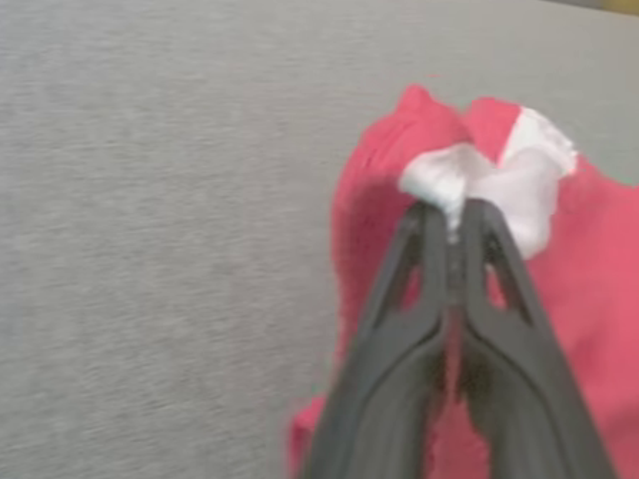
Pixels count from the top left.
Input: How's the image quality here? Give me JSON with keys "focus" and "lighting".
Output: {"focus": "soft and blurry", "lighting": "even, no harsh shadows"}
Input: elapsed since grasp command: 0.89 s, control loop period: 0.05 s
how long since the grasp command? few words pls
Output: 0.89 s
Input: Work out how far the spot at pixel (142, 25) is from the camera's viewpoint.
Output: 35.3 cm
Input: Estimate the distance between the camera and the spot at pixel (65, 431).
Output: 22.9 cm
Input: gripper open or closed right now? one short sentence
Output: The gripper is closed, with its fingertips together.
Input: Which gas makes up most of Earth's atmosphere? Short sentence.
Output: Nitrogen makes up most of Earth's atmosphere, at about 78%.
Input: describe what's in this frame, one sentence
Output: A dark grey gripper is at the white part of a crumpled red and white cloth-like item, which lies on a plain grey surface.
